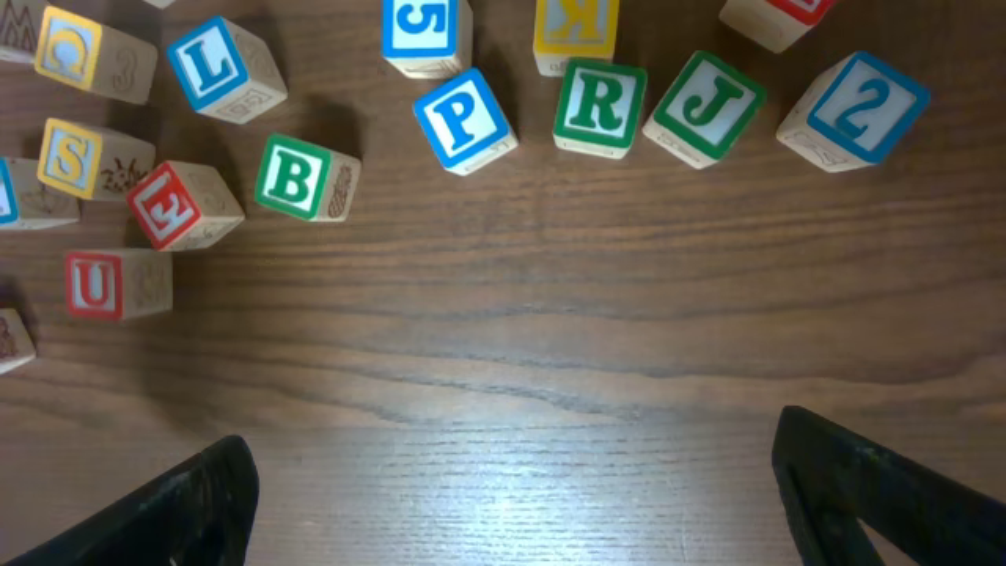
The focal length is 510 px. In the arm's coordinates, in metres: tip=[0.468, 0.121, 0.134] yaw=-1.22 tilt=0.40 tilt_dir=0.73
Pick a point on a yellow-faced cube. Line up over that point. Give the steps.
Yellow-faced cube: pixel (96, 162)
Where the gripper would land: (547, 340)
Error right in the picture ≈ -0.199 m
Error up in the picture ≈ 0.078 m
Picture right, in the arm's axes = (cos(yaw), sin(yaw)) = (cos(-1.22), sin(-1.22)) = (0.344, -0.939)
Picture up, in the arm's axes = (-sin(yaw), cos(yaw)) = (0.939, 0.344)
Move = error right * picture right + error up * picture up = -0.199 * (0.344, -0.939) + 0.078 * (0.939, 0.344) = (0.005, 0.214) m
Goal = tip + move = (0.468, 0.121) + (0.005, 0.214) = (0.473, 0.335) m
Length of the move = sqrt(0.005^2 + 0.214^2) = 0.214 m
Lined up already (within 0.02 m)? 0.214 >= 0.02, so no
